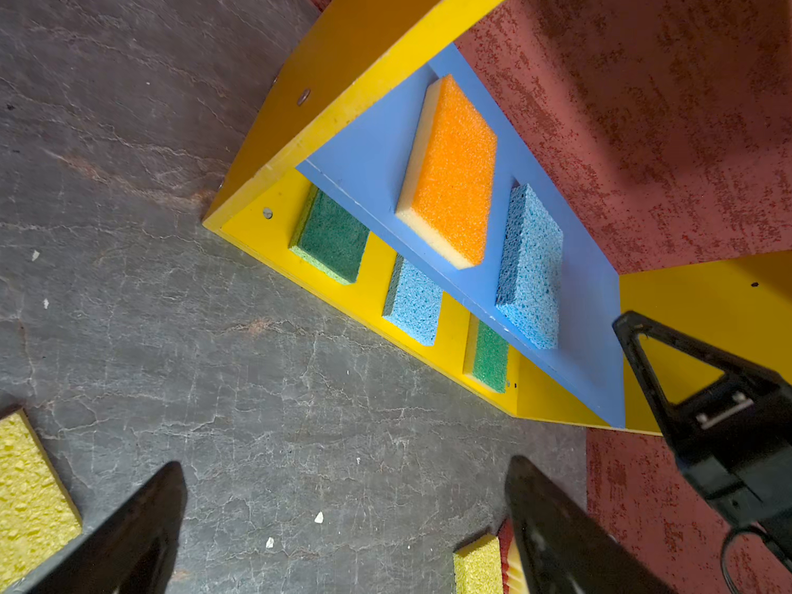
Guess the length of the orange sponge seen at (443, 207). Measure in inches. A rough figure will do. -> close to 5 inches
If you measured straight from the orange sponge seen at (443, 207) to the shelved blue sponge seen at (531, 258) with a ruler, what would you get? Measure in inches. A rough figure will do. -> 5 inches or so.
